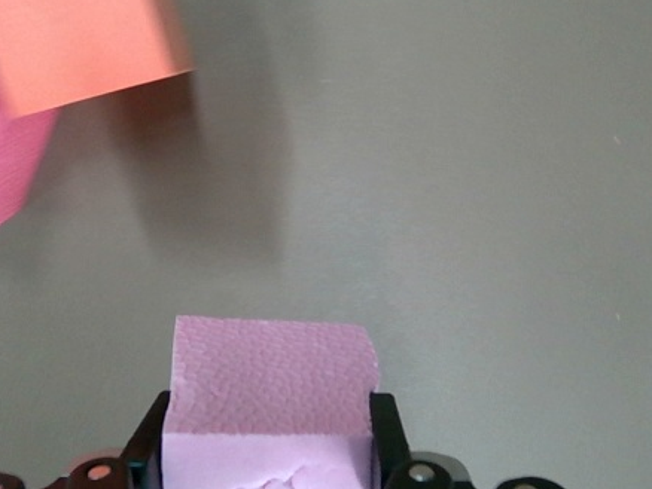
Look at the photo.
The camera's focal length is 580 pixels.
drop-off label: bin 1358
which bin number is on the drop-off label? The drop-off label says bin 1358.
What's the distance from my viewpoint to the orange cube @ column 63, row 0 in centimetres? 19.1 centimeters
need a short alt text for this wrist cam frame A robot gripper with a light pinkish-purple foam block between its black fingers, above a plain grey surface with orange and bright pink blocks at the upper left.
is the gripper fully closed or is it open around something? It's open around a foam block, with a finger on either side of it.
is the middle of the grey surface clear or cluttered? It's clear, with just a soft shadow falling on part of it.
